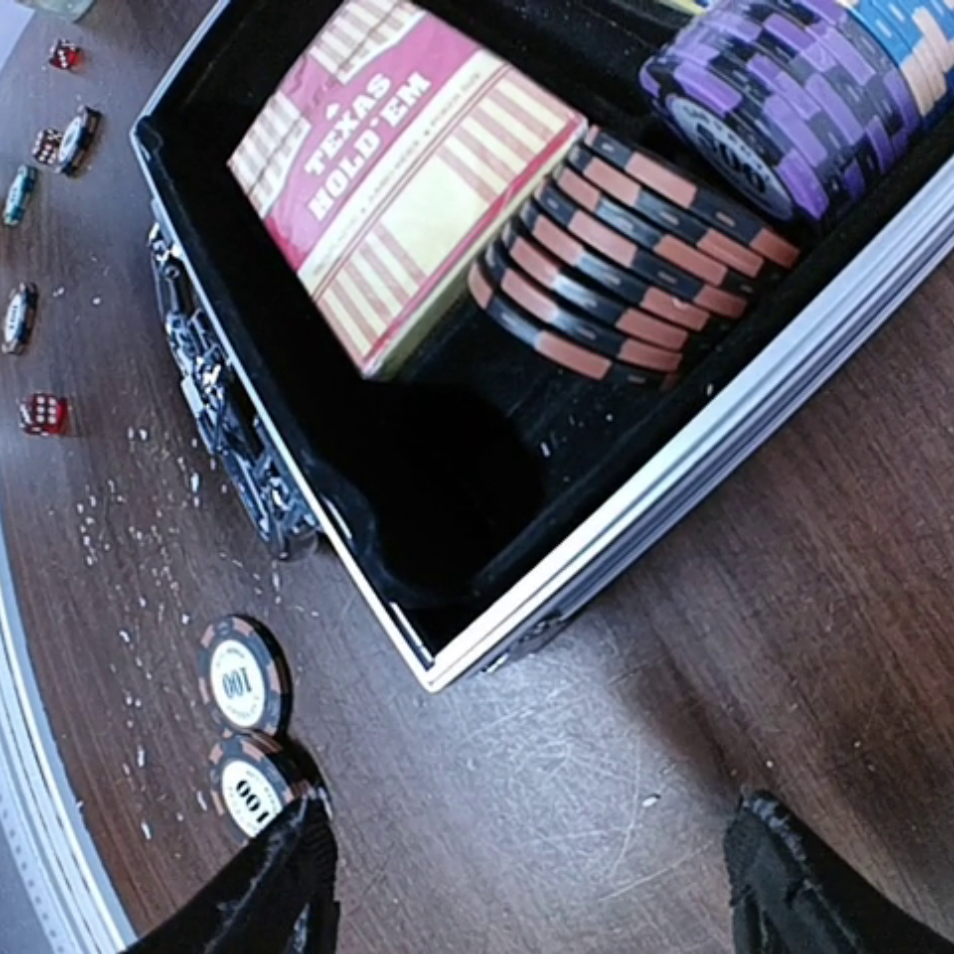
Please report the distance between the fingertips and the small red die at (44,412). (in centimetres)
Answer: 27.7
